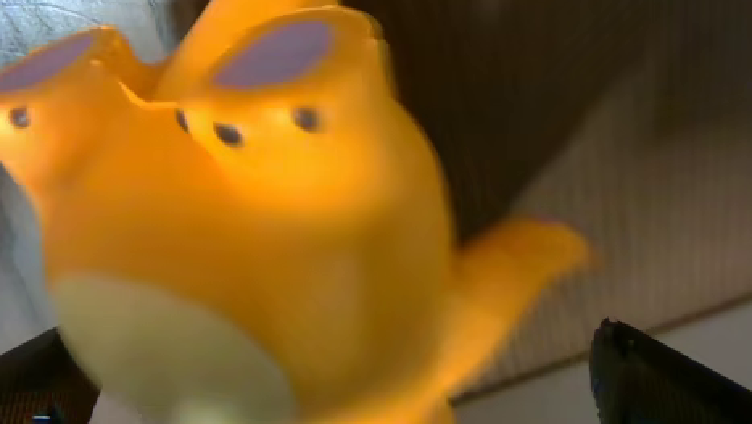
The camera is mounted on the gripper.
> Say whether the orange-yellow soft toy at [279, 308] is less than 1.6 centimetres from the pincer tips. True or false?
False
